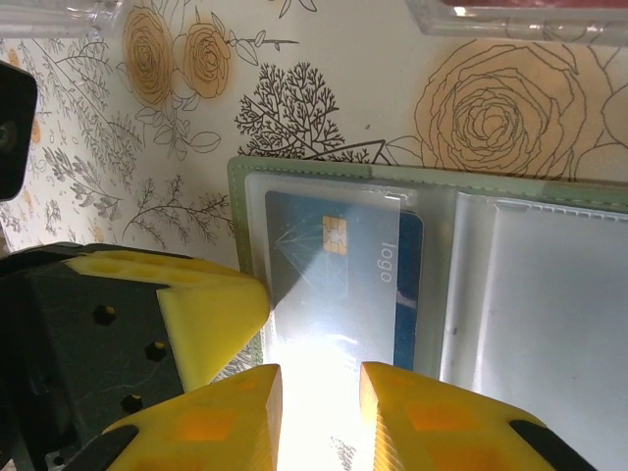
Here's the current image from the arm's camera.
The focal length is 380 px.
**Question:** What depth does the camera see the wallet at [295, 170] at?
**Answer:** Estimated at 0.125 m.

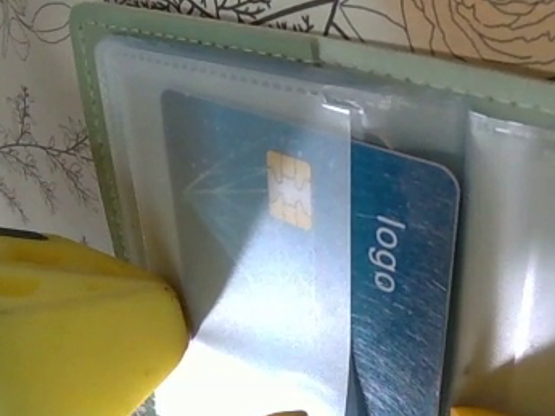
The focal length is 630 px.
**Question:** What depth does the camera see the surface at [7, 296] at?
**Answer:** Estimated at 0.113 m.

